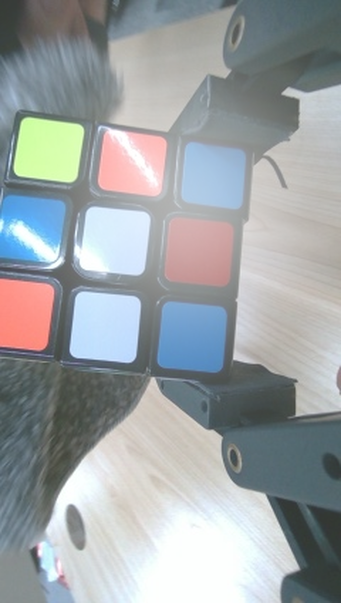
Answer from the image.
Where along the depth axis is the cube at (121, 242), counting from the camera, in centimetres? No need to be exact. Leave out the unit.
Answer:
8
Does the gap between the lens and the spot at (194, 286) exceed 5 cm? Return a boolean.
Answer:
True
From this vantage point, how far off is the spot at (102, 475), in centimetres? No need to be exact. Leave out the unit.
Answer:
32
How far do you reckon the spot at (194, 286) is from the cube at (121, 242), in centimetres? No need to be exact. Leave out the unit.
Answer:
2
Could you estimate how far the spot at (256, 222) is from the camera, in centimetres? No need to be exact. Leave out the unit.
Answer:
19
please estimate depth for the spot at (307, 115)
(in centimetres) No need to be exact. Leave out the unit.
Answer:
17
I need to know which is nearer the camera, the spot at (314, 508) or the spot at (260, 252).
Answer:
spot at (314, 508)
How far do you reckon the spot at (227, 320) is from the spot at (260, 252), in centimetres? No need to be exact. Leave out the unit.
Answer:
12
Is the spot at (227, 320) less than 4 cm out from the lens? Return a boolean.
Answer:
False
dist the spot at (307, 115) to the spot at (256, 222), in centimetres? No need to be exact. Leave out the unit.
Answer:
6
